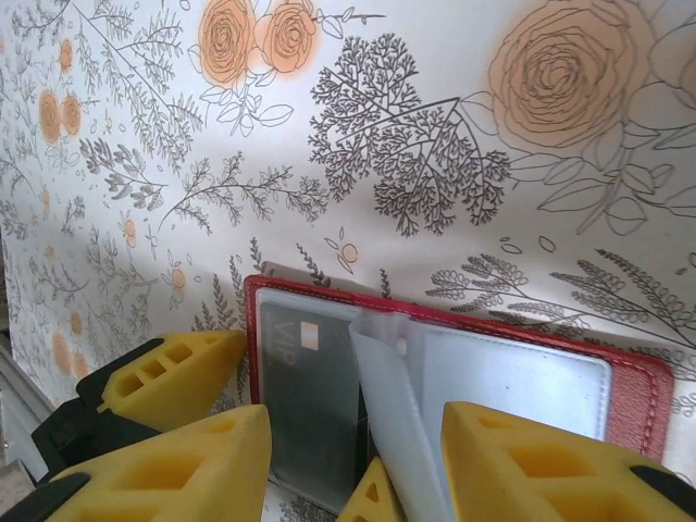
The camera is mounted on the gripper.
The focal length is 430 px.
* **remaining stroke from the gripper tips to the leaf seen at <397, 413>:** 1.6 inches.
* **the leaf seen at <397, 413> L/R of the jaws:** Right.
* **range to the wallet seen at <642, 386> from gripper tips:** 3.1 inches.
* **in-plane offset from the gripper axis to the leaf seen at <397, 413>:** 0.6 inches to the right, 1.5 inches down.
